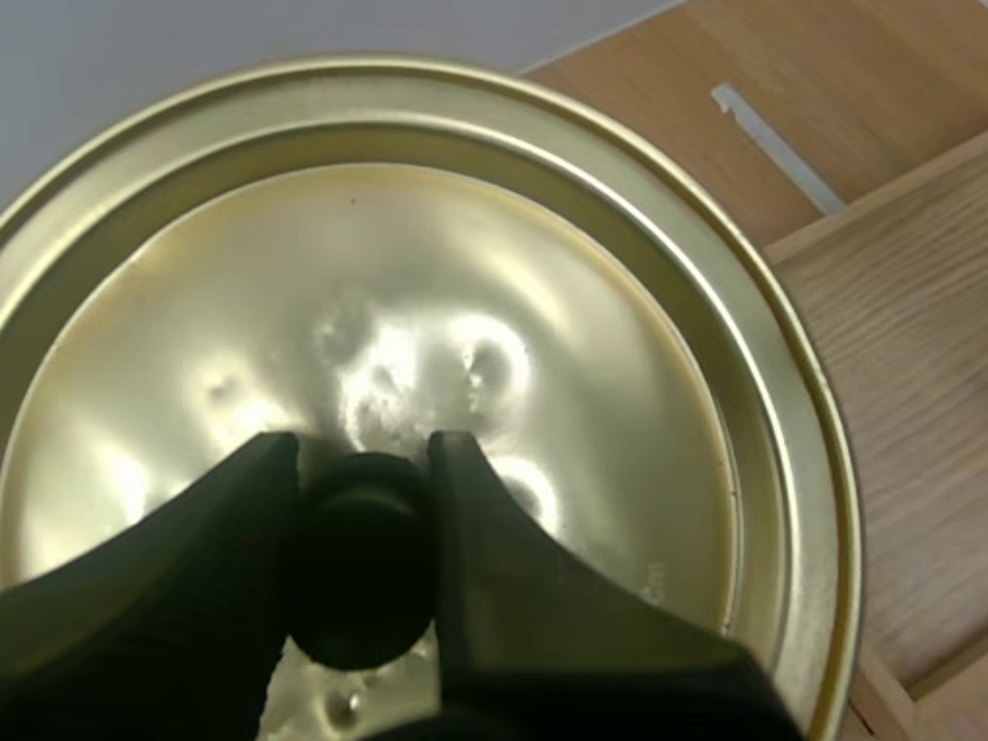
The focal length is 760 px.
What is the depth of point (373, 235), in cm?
14.1
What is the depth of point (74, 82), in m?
0.267
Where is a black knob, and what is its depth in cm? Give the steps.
Position in the image: (363, 567)
Endpoints: (353, 669), (373, 455)
Apparent size = √((373 − 353)² + (669 − 455)²) = 215 px
True size ≈ 3.2 cm
Distance = focal length × true size ÷ apparent size = 760 × 3.2 ÷ 215 = 11.3 cm
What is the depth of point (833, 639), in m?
0.127
